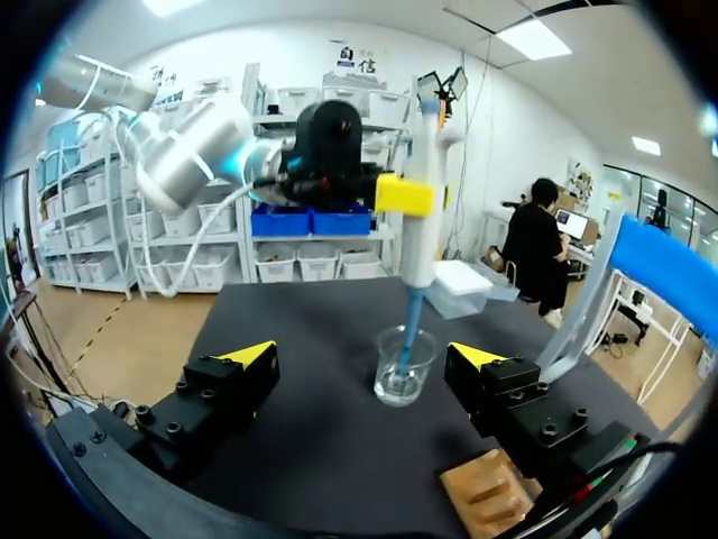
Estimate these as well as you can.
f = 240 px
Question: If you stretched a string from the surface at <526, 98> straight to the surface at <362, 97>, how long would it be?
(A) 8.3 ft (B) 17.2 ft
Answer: (A) 8.3 ft

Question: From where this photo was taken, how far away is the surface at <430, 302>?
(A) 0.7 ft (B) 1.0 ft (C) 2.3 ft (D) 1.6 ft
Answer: (D) 1.6 ft

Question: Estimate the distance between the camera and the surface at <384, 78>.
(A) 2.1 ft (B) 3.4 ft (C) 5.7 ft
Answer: (C) 5.7 ft

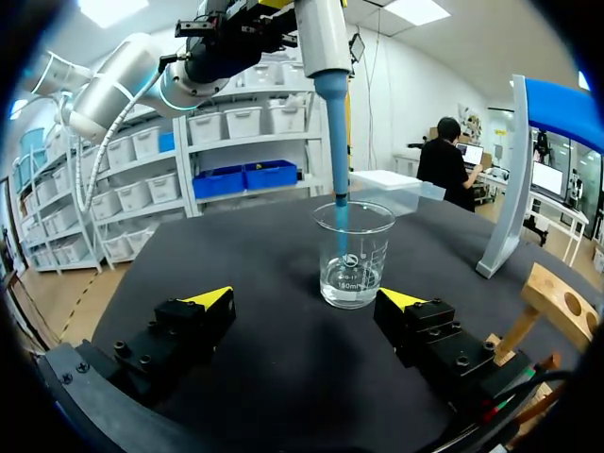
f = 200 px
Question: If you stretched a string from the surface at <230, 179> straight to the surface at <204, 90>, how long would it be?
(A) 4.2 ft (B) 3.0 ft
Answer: (A) 4.2 ft

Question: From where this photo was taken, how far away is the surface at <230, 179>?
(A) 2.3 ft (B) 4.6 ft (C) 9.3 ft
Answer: (B) 4.6 ft

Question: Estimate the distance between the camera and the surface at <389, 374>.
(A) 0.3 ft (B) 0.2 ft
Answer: (A) 0.3 ft

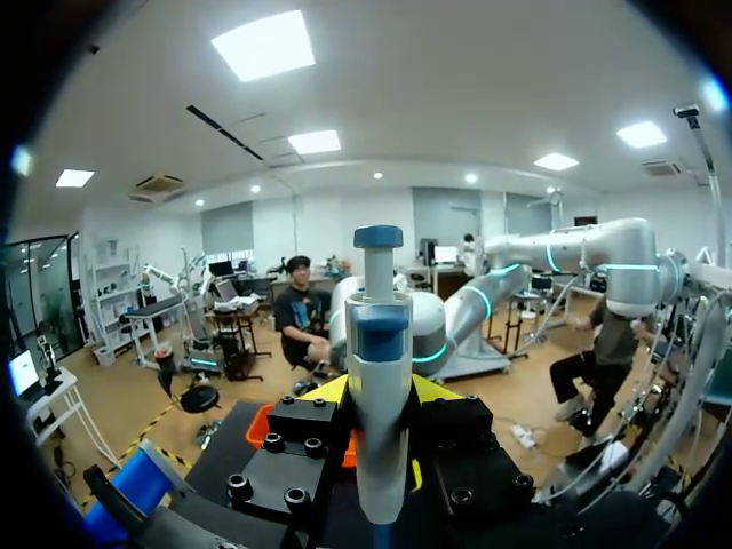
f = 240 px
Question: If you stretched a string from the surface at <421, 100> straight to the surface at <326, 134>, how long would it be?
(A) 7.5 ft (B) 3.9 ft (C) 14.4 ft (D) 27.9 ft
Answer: (B) 3.9 ft

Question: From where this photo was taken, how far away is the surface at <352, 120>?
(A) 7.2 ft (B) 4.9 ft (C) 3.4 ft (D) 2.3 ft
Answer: (A) 7.2 ft

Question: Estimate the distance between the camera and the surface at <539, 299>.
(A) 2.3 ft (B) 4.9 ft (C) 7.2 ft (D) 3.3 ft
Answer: (C) 7.2 ft

